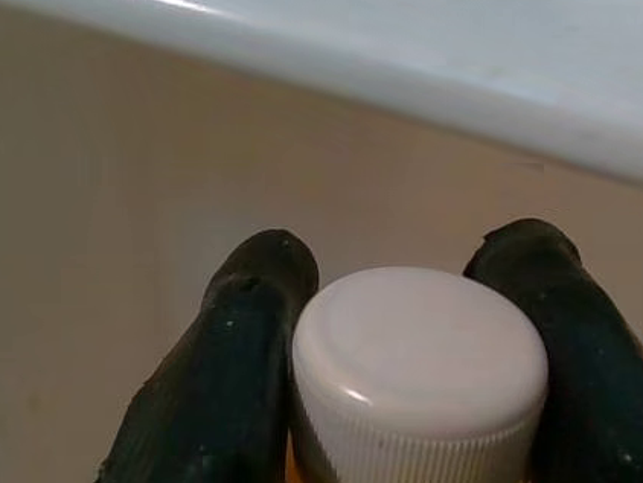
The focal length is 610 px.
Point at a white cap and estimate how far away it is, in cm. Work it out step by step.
Location: (421, 369)
Endpoints: (294, 371), (531, 434)
Span in pixels = sqrt((531 - 294)**2 + (434 - 371)**2) = 245 px
Physical span ~ 2.5 cm
Distance = focal length * physical span / span in pixels = 610 * 2.5 / 245 = 6.2 cm
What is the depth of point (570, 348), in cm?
6.5
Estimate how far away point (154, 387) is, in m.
0.064
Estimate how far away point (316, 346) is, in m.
0.064
